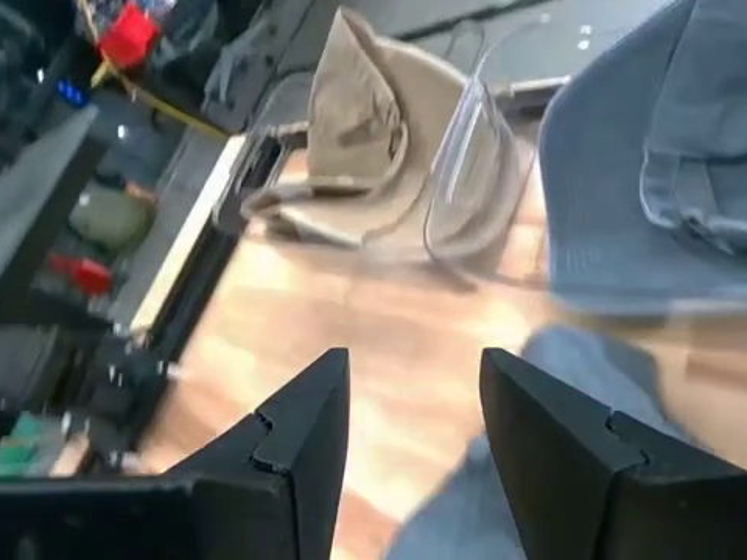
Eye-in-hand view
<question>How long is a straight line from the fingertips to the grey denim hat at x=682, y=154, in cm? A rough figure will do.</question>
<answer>25 cm in a straight line.</answer>
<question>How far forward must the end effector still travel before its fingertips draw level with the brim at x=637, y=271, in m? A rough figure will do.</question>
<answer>Close to 0.16 m.</answer>
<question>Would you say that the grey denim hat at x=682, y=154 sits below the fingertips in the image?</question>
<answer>No.</answer>
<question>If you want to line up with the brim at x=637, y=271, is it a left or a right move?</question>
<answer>The brim at x=637, y=271? right.</answer>
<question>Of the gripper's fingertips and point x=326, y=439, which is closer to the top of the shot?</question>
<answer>The gripper's fingertips are closer to the top edge than point x=326, y=439.</answer>
